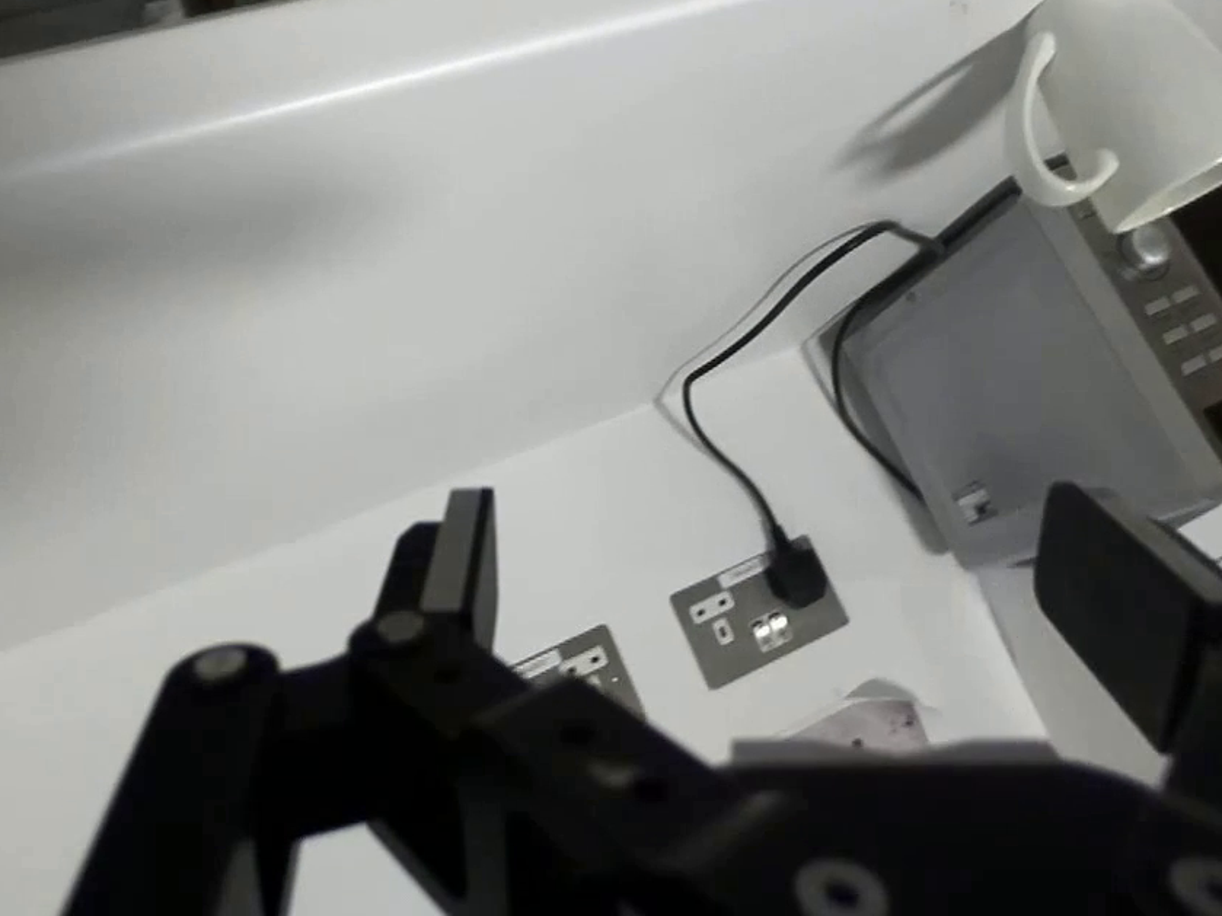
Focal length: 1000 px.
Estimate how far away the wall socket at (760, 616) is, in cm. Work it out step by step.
Actual span ≈ 8.6 cm
Edges: (735, 565), (780, 657)
Span in the image = √((780 - 735)² + (657 - 565)²) = 102 px
Distance = focal length · actual span / span in the image = 1000 · 8.6 / 102 = 84.3 cm
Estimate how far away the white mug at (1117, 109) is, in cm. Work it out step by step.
Actual span ≈ 9.6 cm
Edges: (1024, 187), (1207, 35)
Span in the image = √((1207 - 1024)² + (187 - 35)²) = 238 px
Distance = focal length · actual span / span in the image = 1000 · 9.6 / 238 = 40.3 cm
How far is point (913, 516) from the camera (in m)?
0.925
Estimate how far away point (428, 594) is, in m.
0.124
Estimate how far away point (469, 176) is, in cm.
36.2
